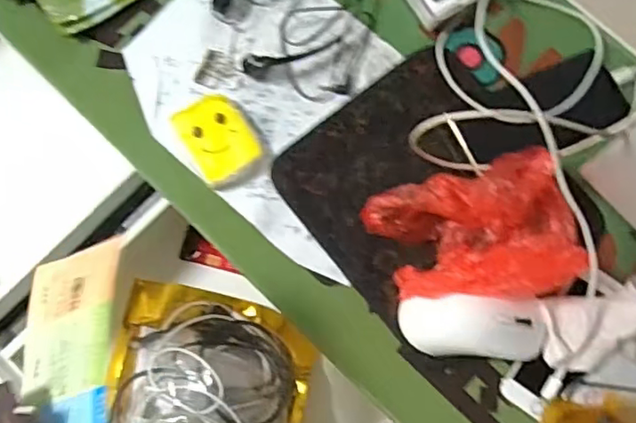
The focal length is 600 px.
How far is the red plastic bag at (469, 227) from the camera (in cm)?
48.5
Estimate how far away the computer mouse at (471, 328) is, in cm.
48.4
